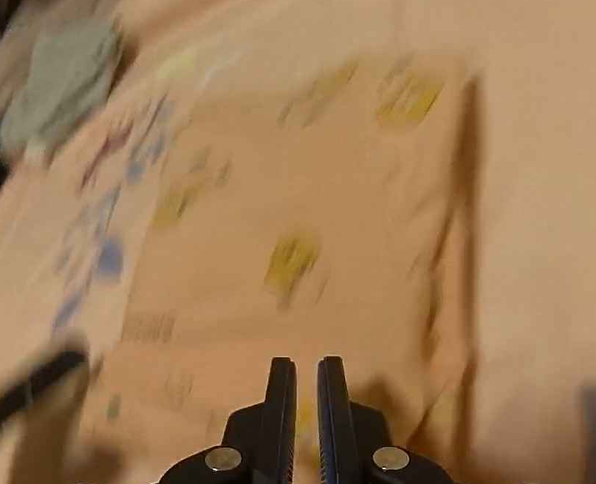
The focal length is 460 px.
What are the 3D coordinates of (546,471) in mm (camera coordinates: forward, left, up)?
(100, -68, -63)

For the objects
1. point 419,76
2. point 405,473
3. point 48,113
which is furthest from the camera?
point 48,113

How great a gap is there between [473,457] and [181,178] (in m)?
0.18

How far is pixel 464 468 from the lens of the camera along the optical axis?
114mm

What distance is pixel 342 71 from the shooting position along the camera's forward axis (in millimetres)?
203

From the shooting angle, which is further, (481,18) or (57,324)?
(57,324)

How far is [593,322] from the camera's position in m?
0.12

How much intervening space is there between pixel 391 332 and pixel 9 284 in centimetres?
43.5

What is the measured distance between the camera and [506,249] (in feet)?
0.48

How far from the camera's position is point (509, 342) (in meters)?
0.13

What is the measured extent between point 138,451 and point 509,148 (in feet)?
0.67

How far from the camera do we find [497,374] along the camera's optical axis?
12.5 cm

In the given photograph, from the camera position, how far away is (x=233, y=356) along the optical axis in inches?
6.06

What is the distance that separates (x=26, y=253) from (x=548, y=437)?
48.9cm

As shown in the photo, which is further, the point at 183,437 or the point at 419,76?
the point at 419,76

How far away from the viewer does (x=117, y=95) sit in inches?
22.37

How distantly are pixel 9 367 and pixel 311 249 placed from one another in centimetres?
30.1

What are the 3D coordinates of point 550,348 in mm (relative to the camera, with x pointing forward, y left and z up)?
(120, -76, -32)

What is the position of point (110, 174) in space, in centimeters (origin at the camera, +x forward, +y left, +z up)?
(40.6, 17.9, 6.5)

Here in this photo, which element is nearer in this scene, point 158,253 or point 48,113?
point 158,253

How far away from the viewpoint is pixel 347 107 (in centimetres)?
18.8

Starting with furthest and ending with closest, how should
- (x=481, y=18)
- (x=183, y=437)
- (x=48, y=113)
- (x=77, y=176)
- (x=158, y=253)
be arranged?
(x=48, y=113), (x=77, y=176), (x=481, y=18), (x=158, y=253), (x=183, y=437)

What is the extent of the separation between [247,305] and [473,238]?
0.282 ft
